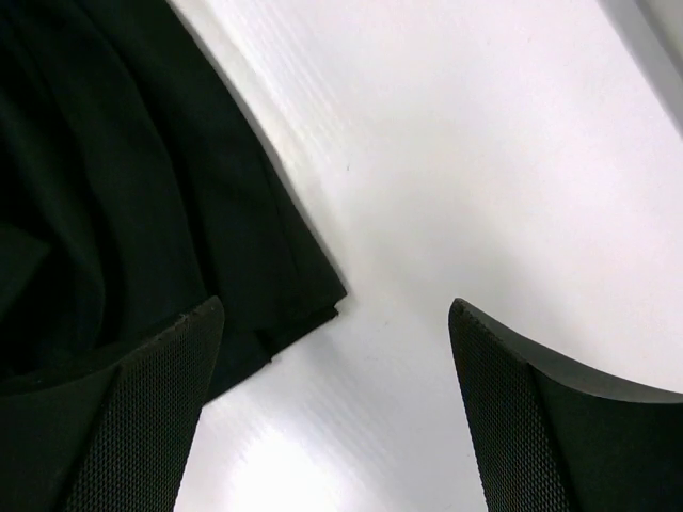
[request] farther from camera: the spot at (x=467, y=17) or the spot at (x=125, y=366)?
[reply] the spot at (x=467, y=17)
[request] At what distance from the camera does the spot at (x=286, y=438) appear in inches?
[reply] approx. 9.3 inches
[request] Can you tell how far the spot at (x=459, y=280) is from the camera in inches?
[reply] approx. 9.2 inches
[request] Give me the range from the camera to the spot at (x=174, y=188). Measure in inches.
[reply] approx. 8.2 inches
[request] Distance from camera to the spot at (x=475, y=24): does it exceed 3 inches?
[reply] yes
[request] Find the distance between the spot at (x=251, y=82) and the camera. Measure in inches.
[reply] approx. 8.4 inches
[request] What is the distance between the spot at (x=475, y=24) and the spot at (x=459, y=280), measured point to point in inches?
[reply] approx. 5.4 inches
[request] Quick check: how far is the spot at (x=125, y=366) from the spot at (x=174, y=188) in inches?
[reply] approx. 5.6 inches
